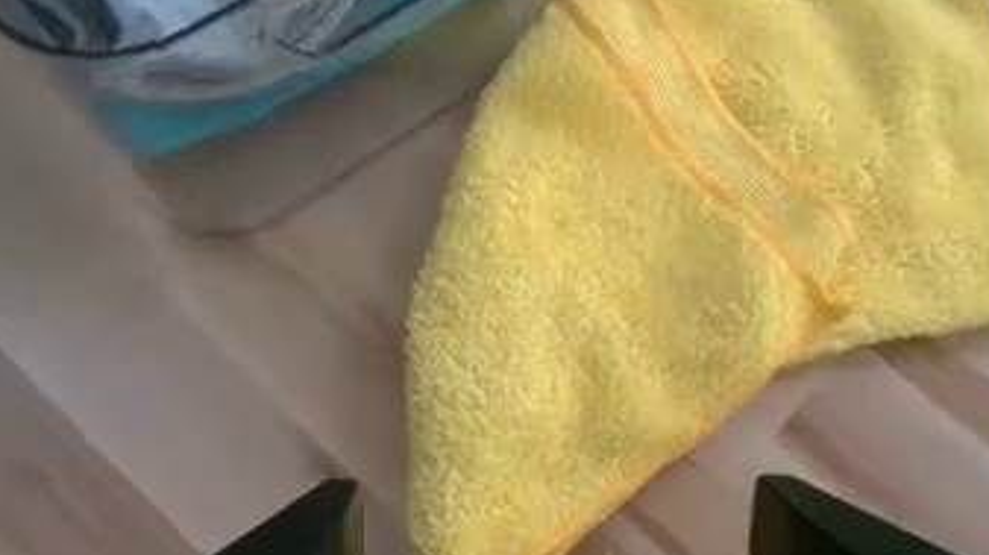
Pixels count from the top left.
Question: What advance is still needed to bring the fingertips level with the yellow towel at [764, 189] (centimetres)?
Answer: Roughly 19.4 cm.

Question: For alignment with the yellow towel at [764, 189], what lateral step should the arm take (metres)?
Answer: 0.077 m right.

